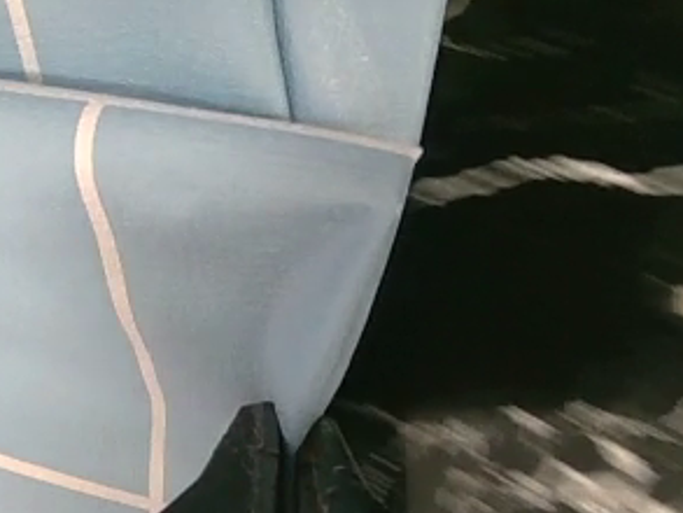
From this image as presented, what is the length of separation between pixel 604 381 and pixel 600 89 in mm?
42

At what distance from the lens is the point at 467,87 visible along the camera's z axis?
121mm

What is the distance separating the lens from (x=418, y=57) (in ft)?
0.392

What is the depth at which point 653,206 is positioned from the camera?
0.118m

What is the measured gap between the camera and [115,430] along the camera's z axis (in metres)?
0.161

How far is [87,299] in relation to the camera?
0.148 metres

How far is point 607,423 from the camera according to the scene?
0.439 ft

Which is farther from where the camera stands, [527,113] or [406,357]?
[406,357]

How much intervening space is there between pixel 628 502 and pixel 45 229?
0.101 meters

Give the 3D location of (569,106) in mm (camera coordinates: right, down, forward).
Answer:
(29, -19, 117)

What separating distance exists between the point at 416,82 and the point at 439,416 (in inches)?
2.12

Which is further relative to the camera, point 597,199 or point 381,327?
point 381,327

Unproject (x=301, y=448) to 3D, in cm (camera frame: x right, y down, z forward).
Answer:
(-0.6, 2.9, 13.4)

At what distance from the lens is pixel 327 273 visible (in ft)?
0.429

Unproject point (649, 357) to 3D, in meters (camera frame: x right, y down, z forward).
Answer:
(0.043, 0.014, 0.127)

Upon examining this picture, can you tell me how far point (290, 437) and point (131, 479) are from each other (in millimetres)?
42

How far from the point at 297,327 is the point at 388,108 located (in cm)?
3.5

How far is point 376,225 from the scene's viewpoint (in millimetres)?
127

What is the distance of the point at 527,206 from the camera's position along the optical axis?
125 millimetres

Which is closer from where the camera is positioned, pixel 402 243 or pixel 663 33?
pixel 663 33

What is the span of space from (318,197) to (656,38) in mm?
47
